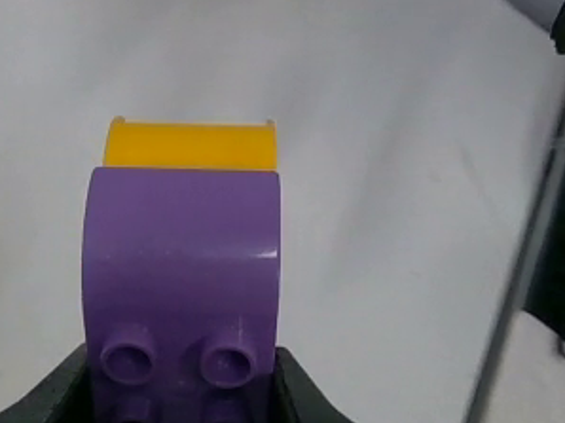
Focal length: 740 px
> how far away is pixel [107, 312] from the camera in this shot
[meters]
0.12 m
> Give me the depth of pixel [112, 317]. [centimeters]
12 cm
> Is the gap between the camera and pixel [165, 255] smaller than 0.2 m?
Yes
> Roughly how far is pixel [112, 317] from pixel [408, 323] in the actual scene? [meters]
0.45 m
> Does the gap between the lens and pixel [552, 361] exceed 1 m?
No
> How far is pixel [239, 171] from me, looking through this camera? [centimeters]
13 cm
